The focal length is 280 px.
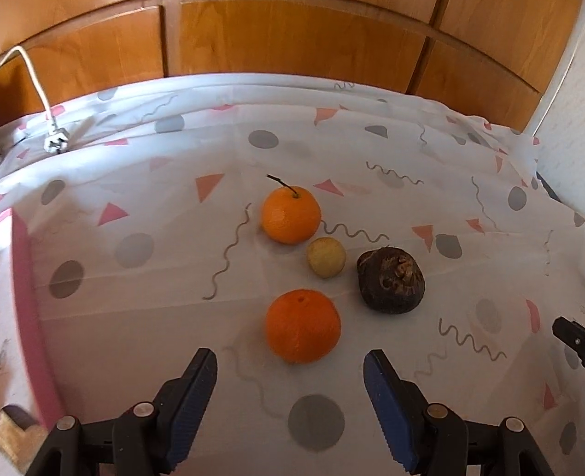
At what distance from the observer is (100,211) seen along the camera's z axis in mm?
188

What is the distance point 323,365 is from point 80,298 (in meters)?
0.16

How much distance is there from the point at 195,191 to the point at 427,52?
1.400 feet

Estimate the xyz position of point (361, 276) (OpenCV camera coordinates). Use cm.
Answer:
(4.4, 2.4, 17.5)

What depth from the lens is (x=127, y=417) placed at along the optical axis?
58mm

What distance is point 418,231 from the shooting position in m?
0.23

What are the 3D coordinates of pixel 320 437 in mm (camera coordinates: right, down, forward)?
(14, 98, 115)

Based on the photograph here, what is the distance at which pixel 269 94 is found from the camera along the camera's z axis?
329mm

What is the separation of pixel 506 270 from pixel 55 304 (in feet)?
1.23

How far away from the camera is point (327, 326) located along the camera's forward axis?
5.17 inches

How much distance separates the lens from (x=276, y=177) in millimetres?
235

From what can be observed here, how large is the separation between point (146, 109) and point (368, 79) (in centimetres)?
32.3

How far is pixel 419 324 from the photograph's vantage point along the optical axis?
6.66 inches

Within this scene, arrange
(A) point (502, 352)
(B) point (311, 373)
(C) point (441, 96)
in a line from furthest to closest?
(C) point (441, 96) → (A) point (502, 352) → (B) point (311, 373)

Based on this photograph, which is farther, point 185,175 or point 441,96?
point 441,96

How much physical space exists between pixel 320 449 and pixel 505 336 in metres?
0.17

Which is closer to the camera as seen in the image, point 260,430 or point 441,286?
point 260,430

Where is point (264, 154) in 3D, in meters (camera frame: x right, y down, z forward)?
(-0.026, -0.078, 0.257)

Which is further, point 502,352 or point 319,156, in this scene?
point 319,156

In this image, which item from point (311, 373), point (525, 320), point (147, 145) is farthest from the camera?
point (147, 145)

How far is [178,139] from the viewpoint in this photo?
0.811ft

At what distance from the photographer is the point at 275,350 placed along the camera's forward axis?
12.8cm

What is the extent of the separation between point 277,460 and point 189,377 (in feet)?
0.22
